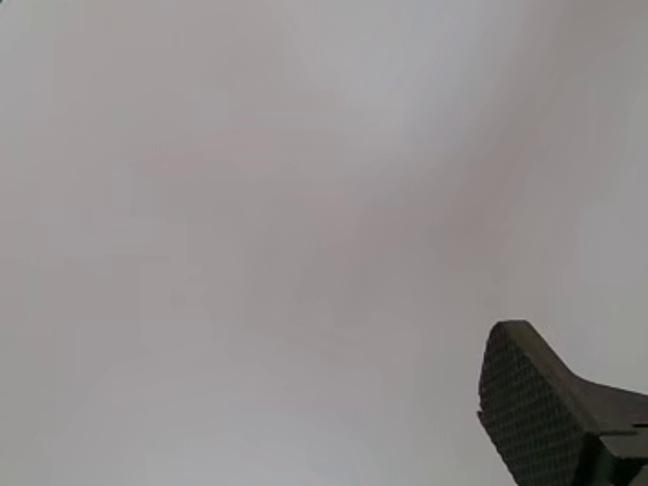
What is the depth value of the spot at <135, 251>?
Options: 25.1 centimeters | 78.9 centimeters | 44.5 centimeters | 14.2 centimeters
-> 44.5 centimeters
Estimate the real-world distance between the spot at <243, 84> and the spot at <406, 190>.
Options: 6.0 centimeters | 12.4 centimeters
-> 12.4 centimeters
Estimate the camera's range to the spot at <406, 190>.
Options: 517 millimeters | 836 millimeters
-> 517 millimeters
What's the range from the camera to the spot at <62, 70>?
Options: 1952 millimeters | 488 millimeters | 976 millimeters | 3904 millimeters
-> 488 millimeters
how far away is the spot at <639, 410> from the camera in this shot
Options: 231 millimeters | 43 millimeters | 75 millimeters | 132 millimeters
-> 132 millimeters
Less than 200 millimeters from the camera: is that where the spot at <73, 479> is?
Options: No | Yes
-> No
